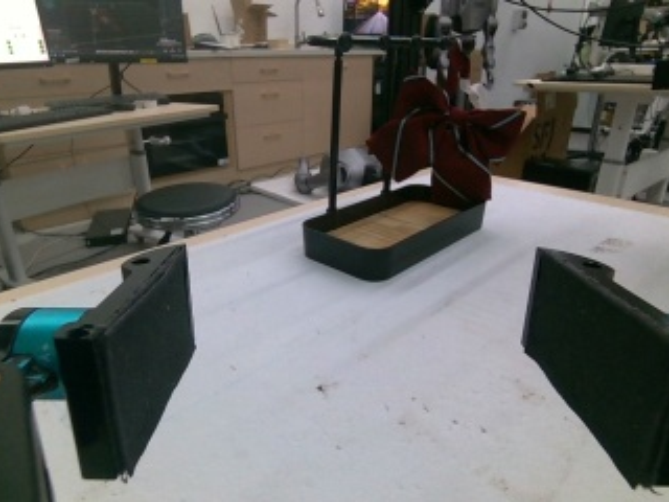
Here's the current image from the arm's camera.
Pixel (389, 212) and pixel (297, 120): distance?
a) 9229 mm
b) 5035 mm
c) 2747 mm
c
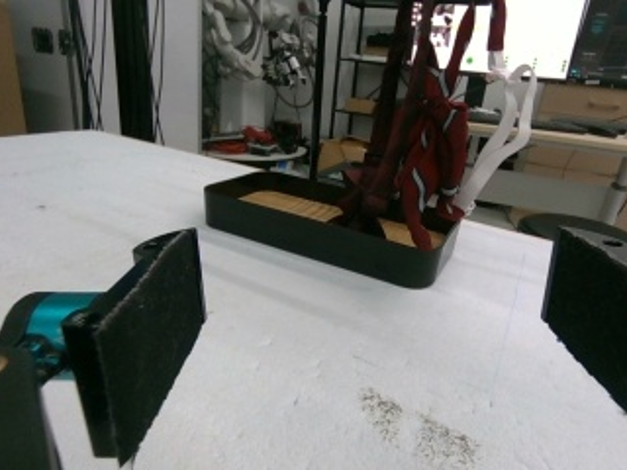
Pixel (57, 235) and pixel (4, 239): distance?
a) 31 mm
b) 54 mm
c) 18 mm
a
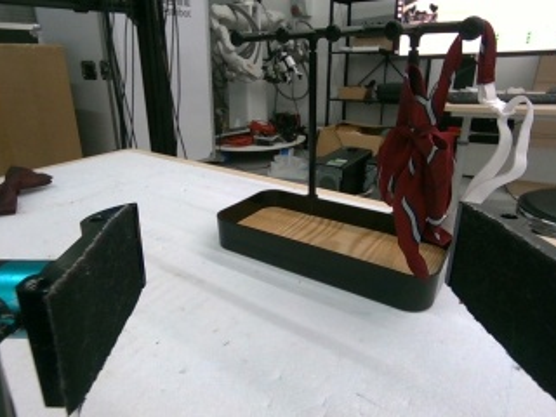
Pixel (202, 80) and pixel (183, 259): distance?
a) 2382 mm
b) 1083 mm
a
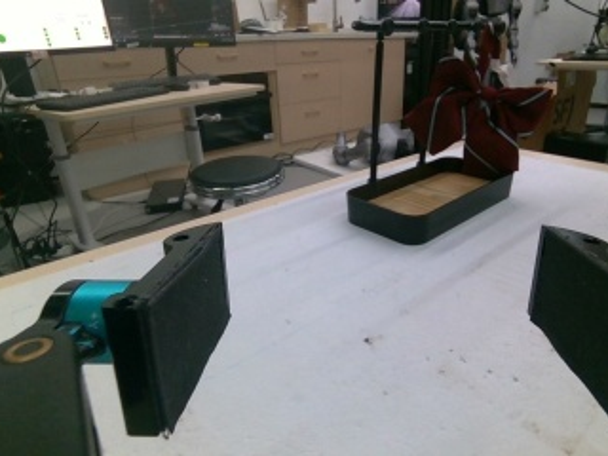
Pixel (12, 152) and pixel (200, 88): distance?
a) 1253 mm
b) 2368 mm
a
